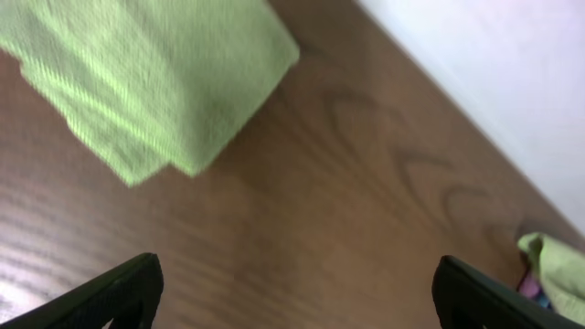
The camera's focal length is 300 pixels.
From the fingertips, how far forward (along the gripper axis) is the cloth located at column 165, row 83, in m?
0.132 m along the approach axis.

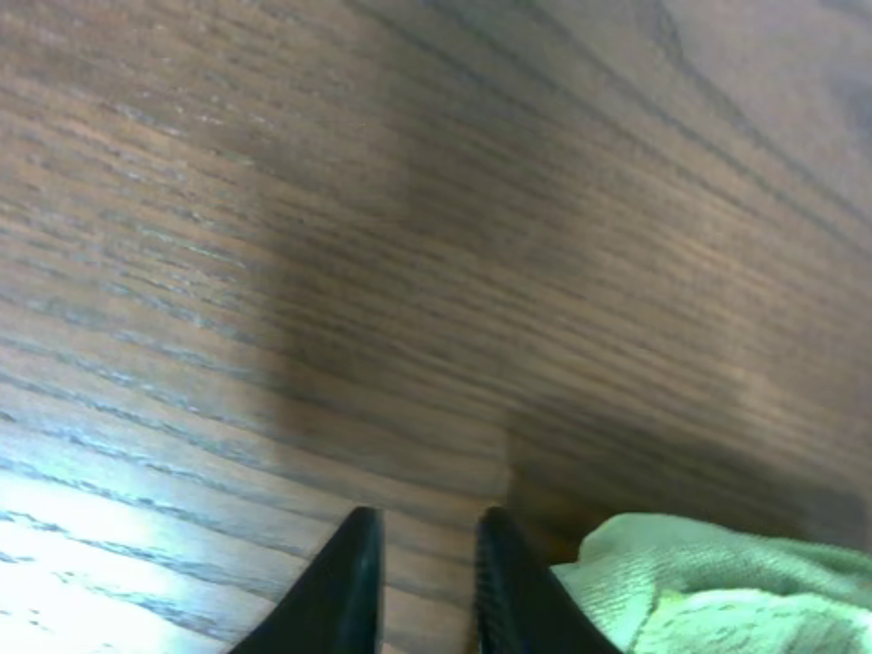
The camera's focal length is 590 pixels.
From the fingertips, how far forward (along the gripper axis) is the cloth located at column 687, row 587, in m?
0.036 m along the approach axis.

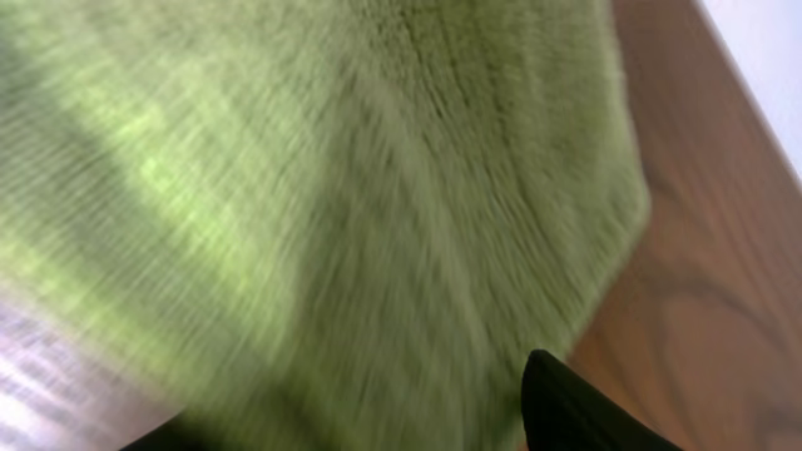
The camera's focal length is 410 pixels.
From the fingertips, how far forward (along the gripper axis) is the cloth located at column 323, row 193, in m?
0.043 m along the approach axis.

